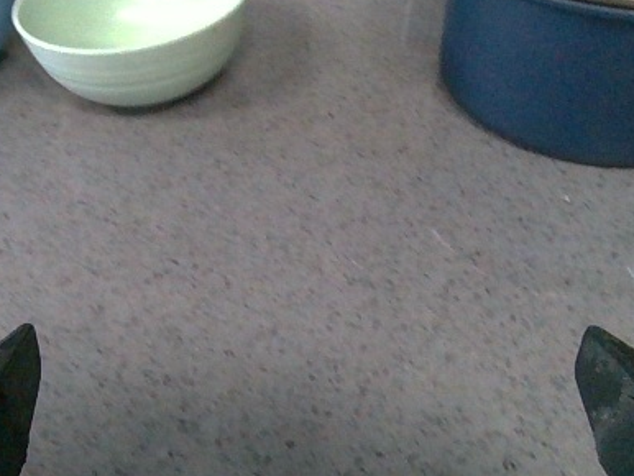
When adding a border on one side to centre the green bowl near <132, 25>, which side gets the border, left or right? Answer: Left
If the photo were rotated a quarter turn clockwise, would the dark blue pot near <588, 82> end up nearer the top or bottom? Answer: Bottom
